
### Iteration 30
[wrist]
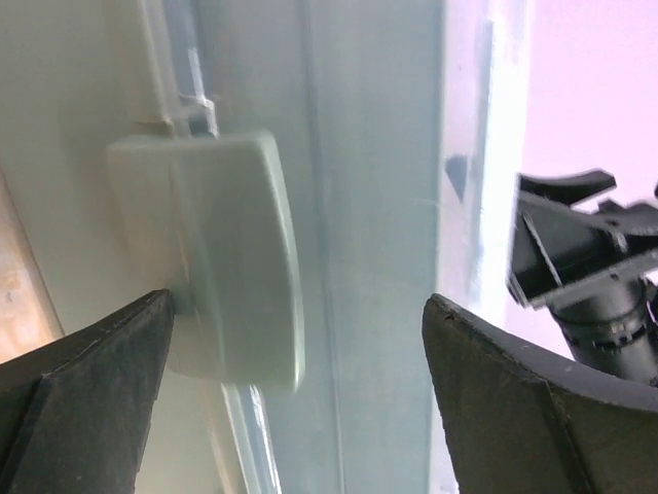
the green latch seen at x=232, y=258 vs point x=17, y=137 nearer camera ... the green latch seen at x=232, y=258
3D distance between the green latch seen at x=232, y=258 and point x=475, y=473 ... 8.5 centimeters
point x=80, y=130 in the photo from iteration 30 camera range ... 15.4 centimeters

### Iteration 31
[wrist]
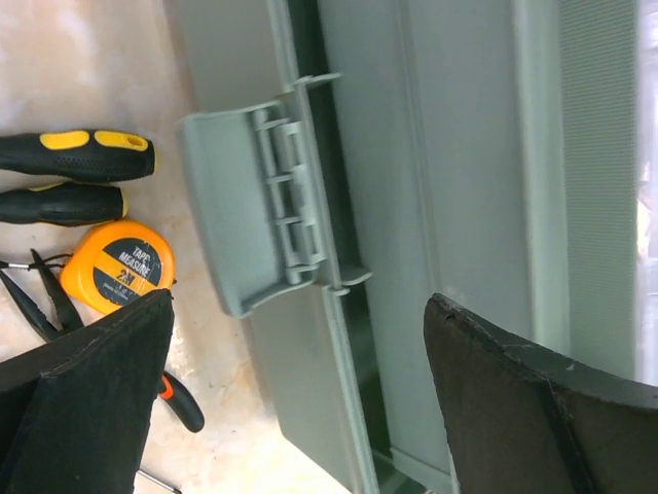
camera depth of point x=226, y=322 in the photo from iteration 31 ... 32.3 centimeters
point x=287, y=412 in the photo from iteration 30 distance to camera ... 17.7 centimeters

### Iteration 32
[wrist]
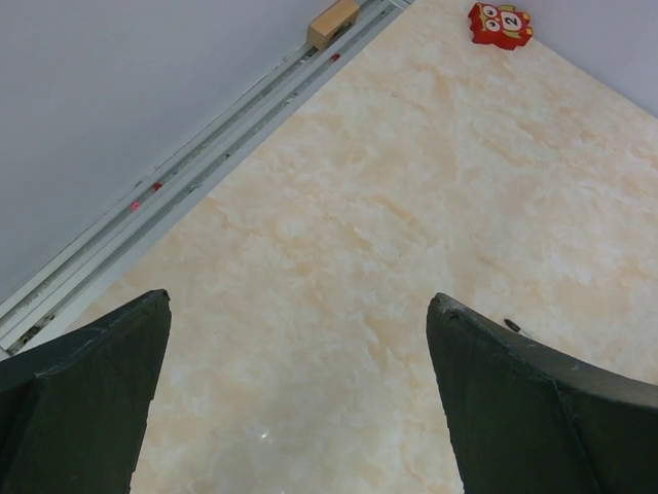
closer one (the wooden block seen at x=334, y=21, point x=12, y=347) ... point x=12, y=347
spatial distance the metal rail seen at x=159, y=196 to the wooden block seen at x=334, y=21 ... 31.4 centimeters
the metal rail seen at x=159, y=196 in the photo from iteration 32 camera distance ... 43.1 centimeters

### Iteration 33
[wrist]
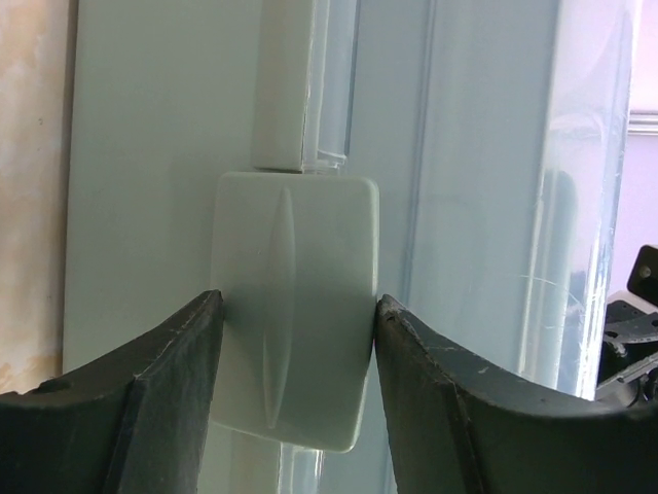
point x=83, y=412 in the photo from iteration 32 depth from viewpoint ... 8.7 centimeters
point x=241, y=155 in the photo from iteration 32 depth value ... 43.9 centimeters
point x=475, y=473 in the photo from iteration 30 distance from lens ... 10.8 centimeters
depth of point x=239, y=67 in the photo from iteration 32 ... 46.7 centimeters
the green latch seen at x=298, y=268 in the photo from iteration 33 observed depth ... 13.8 centimeters
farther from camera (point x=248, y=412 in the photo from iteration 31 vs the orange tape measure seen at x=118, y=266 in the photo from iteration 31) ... point x=248, y=412 in the photo from iteration 31
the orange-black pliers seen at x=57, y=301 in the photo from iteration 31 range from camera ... 24.2 centimeters
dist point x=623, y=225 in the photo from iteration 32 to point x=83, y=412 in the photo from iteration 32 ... 54.2 centimeters
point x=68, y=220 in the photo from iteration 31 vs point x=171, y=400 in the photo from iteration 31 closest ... point x=68, y=220 in the photo from iteration 31
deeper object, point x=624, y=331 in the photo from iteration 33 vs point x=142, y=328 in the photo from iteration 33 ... point x=624, y=331 in the photo from iteration 33
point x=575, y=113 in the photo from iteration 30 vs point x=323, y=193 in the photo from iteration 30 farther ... point x=575, y=113 in the photo from iteration 30
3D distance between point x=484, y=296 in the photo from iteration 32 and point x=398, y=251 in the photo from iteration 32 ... 9.0 centimeters
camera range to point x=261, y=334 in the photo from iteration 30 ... 14.1 centimeters
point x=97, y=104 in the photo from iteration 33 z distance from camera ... 17.3 centimeters
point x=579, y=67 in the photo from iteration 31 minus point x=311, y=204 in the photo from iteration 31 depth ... -4.1 centimeters
